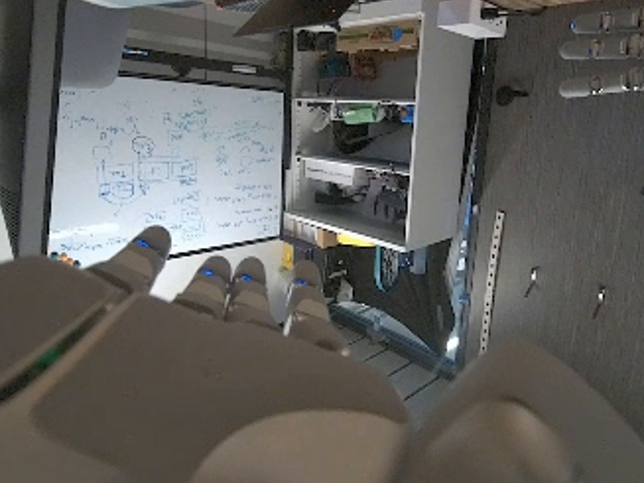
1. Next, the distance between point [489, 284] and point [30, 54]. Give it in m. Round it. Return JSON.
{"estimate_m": 2.13}
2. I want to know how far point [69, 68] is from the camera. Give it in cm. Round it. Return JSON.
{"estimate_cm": 147}
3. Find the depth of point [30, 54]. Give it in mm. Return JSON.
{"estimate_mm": 446}
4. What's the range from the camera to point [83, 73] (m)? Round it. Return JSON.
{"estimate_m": 1.51}
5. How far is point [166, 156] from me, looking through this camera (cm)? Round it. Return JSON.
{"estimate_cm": 203}
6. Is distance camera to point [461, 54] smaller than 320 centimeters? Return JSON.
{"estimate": true}
